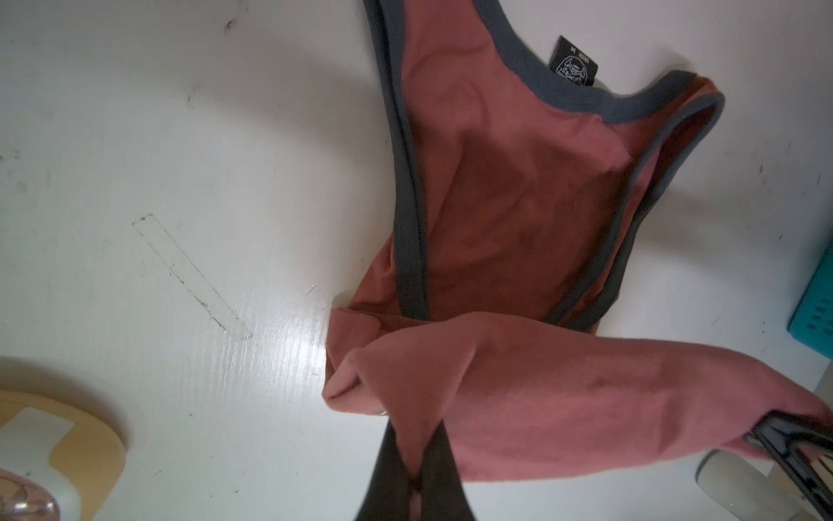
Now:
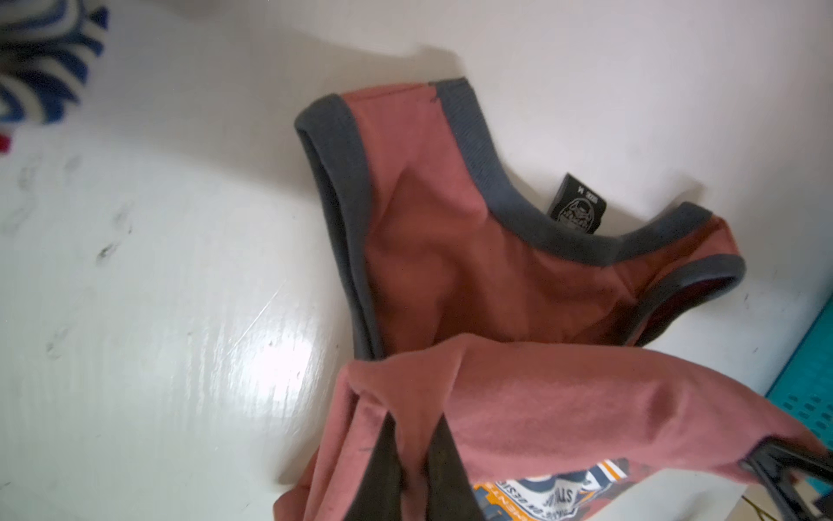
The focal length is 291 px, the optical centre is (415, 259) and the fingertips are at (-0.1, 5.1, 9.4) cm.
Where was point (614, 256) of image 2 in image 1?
[610, 115]
